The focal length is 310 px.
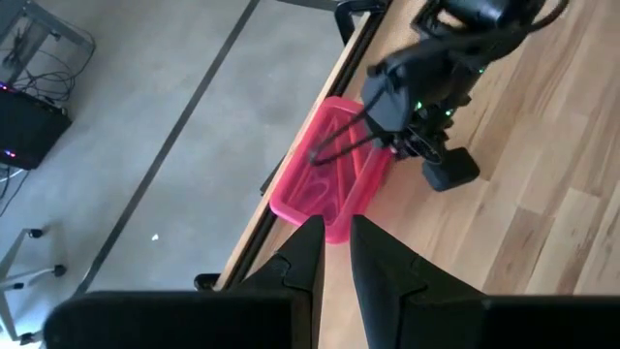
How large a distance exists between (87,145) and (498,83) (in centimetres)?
242.9

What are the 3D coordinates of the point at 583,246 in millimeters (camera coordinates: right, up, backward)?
(340, -87, -389)

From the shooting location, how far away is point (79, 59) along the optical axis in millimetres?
2420

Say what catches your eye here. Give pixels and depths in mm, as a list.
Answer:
- table [426,237]: 453 mm
- lid [333,179]: 514 mm

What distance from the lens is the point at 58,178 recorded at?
2.10 meters

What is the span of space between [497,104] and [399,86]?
0.949 ft

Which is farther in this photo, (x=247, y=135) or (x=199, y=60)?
(x=199, y=60)

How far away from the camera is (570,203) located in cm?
40.7

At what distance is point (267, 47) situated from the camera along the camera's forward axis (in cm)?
183.0

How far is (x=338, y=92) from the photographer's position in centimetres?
56.8

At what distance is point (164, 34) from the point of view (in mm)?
2205

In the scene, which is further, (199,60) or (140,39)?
(140,39)

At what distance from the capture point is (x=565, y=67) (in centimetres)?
46.0

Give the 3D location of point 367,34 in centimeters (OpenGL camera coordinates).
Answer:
(10.5, 26.9, -58.9)

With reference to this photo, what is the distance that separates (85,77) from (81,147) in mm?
629

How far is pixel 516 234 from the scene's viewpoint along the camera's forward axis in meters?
0.42

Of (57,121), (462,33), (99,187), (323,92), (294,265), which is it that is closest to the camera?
(294,265)

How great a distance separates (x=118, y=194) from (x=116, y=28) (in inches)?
56.36
